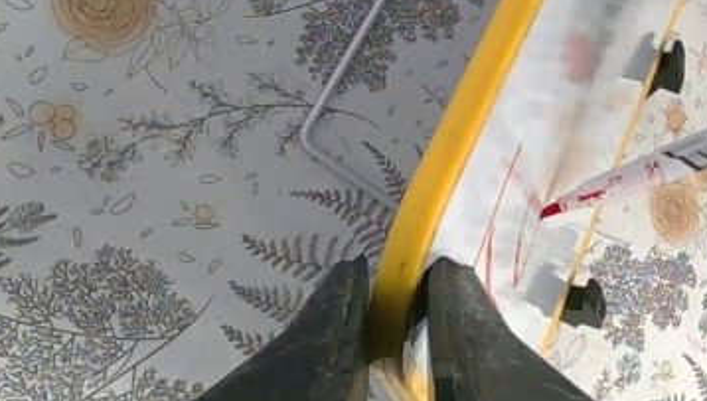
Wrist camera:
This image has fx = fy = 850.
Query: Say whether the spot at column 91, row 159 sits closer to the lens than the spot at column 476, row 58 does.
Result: no
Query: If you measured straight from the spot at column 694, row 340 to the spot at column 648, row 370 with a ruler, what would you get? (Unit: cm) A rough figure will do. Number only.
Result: 4
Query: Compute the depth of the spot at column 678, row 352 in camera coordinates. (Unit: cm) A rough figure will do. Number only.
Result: 47
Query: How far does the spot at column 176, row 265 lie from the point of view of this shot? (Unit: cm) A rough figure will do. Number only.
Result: 34
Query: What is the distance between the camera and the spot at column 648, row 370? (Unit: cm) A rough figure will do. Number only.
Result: 46
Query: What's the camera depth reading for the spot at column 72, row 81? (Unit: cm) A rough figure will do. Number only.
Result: 33
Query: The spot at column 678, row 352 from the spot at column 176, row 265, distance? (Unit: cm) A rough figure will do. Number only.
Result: 29
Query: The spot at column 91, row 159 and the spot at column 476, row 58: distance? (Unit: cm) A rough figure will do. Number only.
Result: 23
